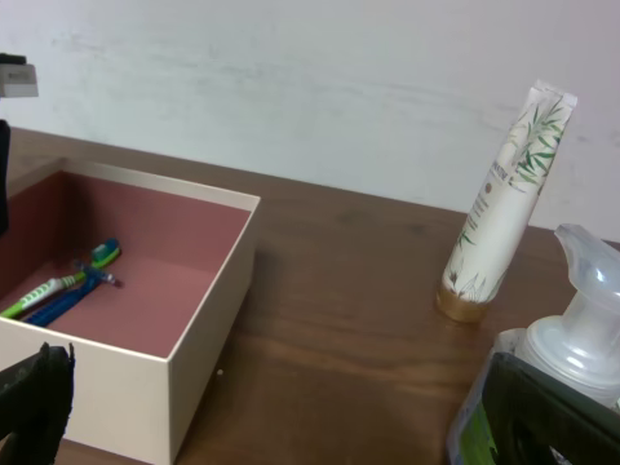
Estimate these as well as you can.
<question>If a torch held at the camera lights two identical objects, which ends up lit more strongly, the bottle @ (571, 342) or the toothbrush @ (106, 252)?
1. the bottle
2. the toothbrush</question>
<answer>1</answer>
<question>Pushing it toward the image centre, which direction does the toothbrush @ (106, 252) go: left or right?
1. left
2. right</question>
<answer>2</answer>
<question>Considering only the bottle @ (571, 342) and the toothbrush @ (106, 252), is the toothbrush @ (106, 252) in the foreground or the background?
1. the foreground
2. the background</question>
<answer>2</answer>
<question>Should a gripper that must stay clear of the bottle @ (571, 342) avoid moving left from the toothbrush @ (106, 252), as seen by the camera?
1. no
2. yes</question>
<answer>1</answer>
